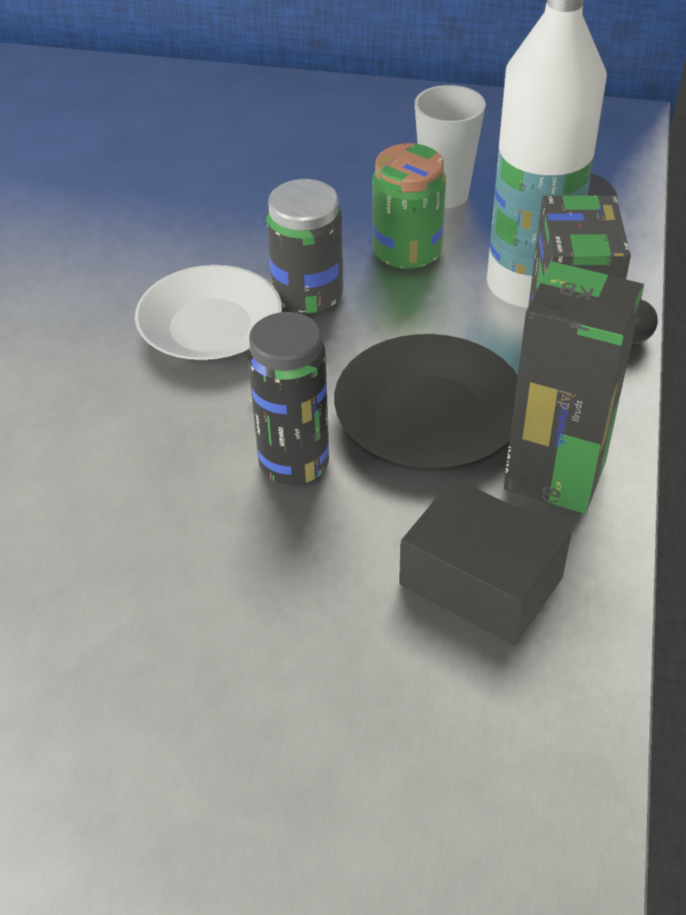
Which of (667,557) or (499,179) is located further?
(667,557)

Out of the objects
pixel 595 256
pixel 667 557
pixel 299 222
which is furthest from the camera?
pixel 667 557

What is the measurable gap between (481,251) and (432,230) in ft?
0.246

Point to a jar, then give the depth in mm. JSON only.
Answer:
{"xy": [408, 205], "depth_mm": 1165}

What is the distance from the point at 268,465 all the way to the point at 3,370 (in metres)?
0.303

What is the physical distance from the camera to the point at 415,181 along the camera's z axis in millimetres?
1149

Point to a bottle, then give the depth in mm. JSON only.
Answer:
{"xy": [542, 138], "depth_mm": 1045}

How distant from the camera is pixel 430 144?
124.1 cm

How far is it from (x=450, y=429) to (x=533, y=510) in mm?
114

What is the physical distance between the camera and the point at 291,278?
1.146m

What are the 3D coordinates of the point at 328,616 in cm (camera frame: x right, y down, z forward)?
(-1.2, 12.5, 93.1)

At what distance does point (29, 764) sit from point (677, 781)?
104.6 centimetres

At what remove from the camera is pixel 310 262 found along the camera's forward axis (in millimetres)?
1129

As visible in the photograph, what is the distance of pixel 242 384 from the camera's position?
1.114 metres

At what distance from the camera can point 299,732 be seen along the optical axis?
0.861 m

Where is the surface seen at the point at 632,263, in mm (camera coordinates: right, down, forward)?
(302, -202, 1230)

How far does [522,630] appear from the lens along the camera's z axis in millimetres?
907

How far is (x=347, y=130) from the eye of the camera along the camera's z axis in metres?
1.412

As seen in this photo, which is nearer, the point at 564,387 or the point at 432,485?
the point at 564,387
